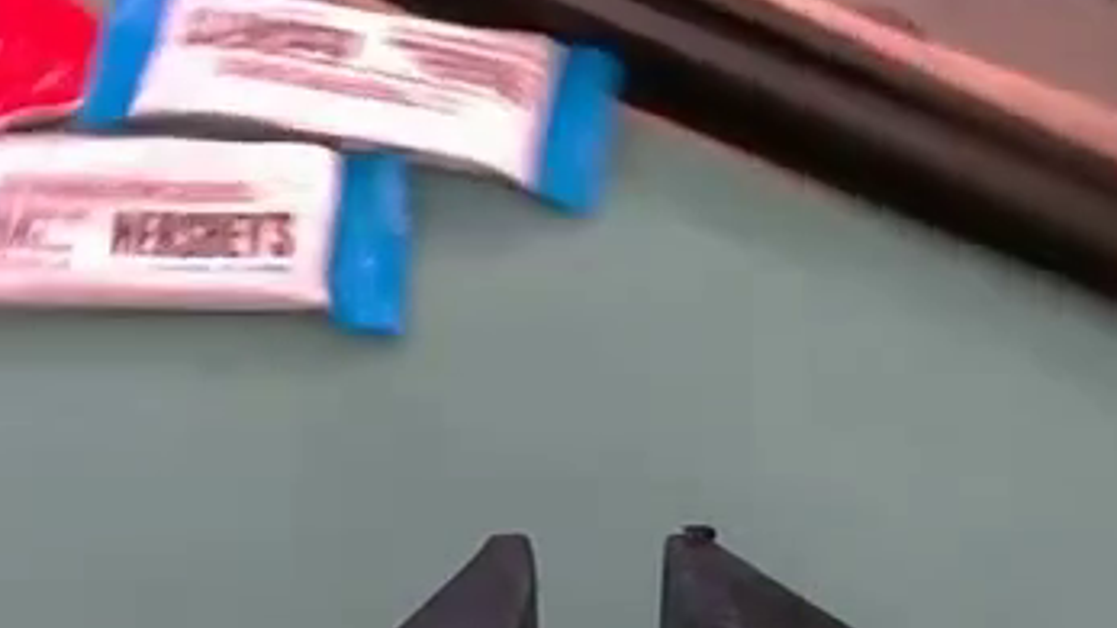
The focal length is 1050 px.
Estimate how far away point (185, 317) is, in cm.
18.2
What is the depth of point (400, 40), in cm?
19.5
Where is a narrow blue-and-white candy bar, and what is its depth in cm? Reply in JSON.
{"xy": [490, 101], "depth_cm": 19.1}
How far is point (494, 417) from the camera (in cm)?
17.8
